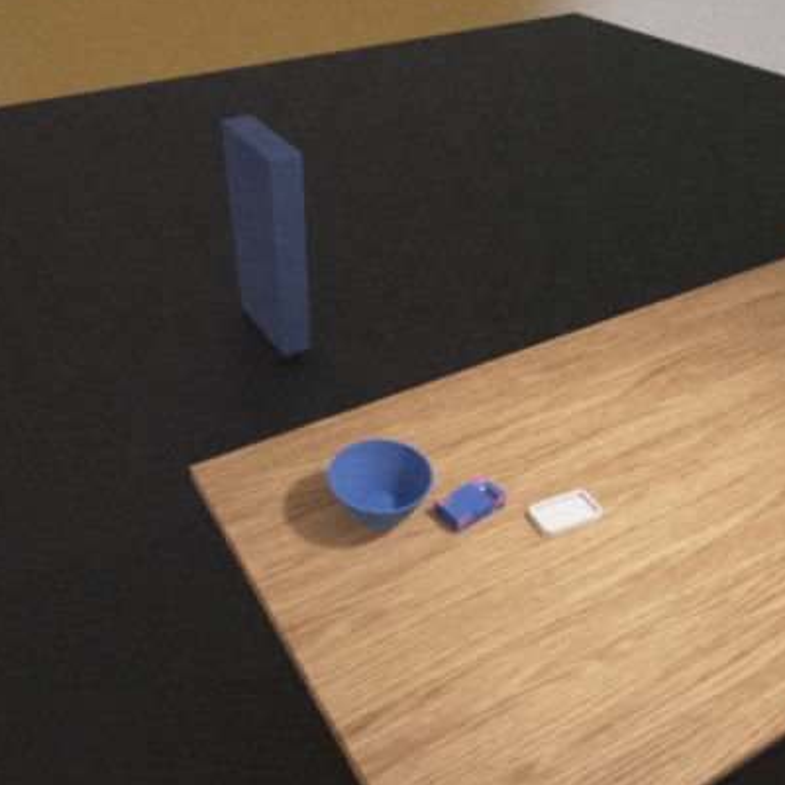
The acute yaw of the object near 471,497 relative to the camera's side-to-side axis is 39°.
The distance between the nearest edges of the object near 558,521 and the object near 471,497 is 3.8 centimetres.
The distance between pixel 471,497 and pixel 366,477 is 16.6 centimetres.
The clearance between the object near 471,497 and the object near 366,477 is 2.6 centimetres.
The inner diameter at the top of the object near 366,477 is 14.7 centimetres.
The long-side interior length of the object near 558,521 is 9.5 centimetres.
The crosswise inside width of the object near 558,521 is 4.9 centimetres.
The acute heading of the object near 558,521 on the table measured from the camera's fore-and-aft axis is 62°.
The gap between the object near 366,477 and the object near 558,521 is 16.1 centimetres.
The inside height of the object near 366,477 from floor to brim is 7.6 centimetres.
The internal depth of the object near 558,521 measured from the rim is 1.2 centimetres.
